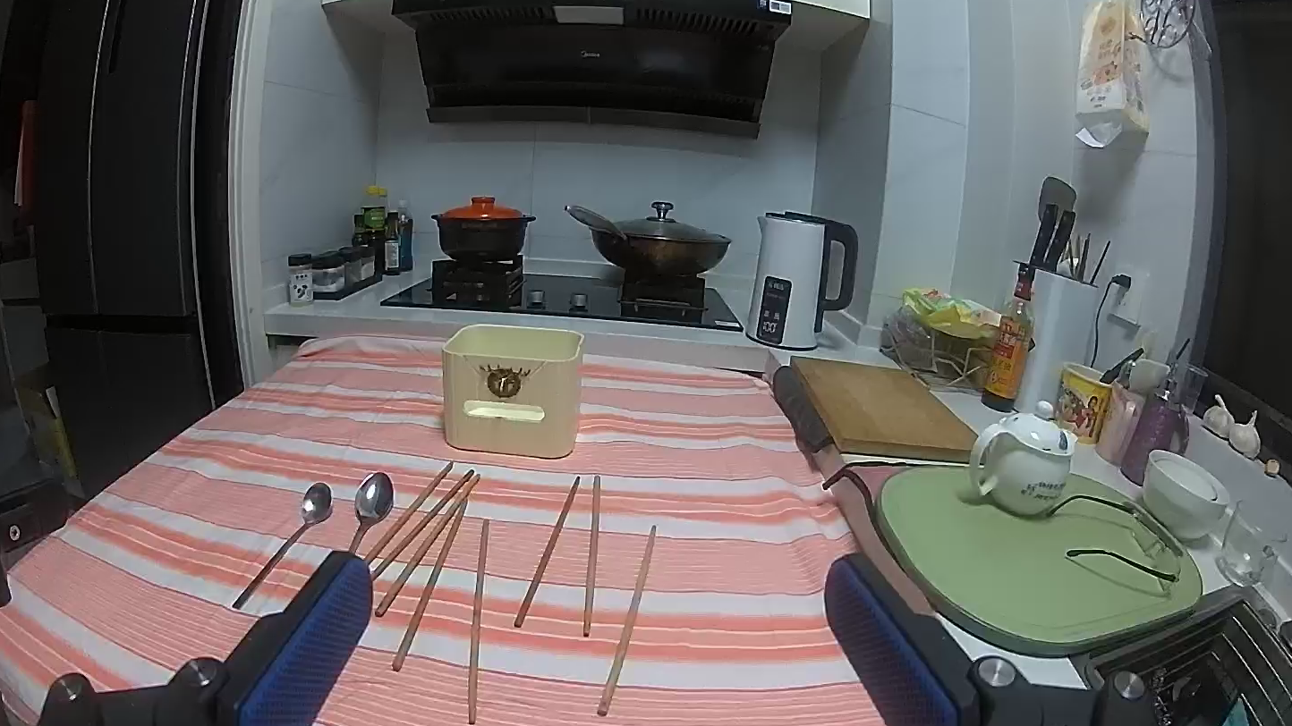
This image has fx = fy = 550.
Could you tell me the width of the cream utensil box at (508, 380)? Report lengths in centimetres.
roughly 16.0 centimetres
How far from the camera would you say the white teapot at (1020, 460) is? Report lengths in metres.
Maybe 0.400 metres.
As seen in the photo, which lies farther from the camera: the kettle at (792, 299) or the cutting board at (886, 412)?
That's the kettle.
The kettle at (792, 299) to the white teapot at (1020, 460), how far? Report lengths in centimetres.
Looks like 56.6 centimetres.
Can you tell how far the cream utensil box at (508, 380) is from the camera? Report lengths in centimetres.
About 61.6 centimetres from the camera.
